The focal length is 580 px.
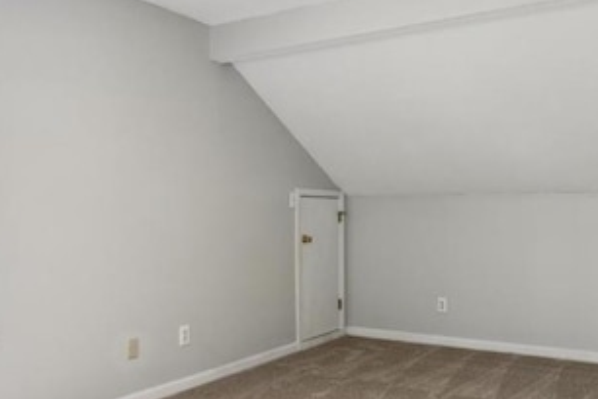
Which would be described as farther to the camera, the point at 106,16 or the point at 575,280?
the point at 575,280

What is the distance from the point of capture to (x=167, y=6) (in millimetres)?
3814

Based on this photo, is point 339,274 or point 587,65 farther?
point 339,274

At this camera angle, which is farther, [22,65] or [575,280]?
[575,280]

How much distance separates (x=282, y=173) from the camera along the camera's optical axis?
4781 millimetres

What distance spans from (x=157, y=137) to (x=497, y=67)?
7.11 ft

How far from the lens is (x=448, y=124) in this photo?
4094 mm

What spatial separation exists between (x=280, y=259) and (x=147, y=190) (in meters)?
1.42

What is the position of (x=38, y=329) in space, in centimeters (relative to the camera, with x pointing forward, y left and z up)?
(314, 133, -68)

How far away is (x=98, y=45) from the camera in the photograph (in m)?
3.45

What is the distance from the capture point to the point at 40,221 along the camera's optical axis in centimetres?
316

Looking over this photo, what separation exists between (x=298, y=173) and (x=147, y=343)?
1.95 m

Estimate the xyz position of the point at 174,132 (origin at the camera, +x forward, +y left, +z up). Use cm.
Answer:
(388, 78, 43)

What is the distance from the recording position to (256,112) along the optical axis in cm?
455

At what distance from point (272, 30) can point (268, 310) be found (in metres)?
2.12

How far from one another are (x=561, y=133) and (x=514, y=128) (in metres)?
0.32

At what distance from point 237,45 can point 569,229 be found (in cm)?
289

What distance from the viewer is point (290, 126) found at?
15.7 ft

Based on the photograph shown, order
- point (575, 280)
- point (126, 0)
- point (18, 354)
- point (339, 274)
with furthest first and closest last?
point (339, 274), point (575, 280), point (126, 0), point (18, 354)

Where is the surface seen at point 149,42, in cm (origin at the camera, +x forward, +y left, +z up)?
(374, 90, 97)

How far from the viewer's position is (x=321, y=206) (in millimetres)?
5258

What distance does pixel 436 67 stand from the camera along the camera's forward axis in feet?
12.0

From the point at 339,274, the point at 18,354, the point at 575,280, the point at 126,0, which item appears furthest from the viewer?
the point at 339,274
